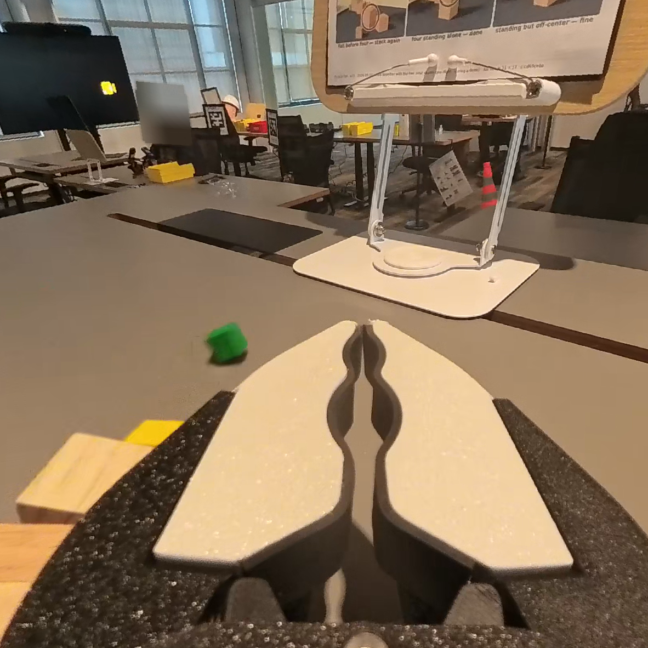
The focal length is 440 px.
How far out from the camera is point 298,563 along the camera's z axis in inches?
2.66

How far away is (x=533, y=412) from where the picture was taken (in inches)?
10.00

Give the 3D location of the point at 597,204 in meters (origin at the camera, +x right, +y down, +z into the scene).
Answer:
(1.457, -0.619, 2.268)

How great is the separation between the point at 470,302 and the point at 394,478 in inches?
13.04

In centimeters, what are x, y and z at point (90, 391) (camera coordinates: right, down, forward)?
(-15.9, 5.0, 31.9)

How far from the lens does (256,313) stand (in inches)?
15.87

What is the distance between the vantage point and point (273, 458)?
0.077 m

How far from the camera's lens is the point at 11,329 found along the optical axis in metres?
0.418

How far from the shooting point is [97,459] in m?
0.190

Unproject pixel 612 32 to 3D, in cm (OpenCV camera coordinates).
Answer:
(21.2, -21.1, 32.1)

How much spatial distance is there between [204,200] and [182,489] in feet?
2.603

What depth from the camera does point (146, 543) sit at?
0.065 m

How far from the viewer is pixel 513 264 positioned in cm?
44.3

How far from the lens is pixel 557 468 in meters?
0.072

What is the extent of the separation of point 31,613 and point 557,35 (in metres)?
0.447
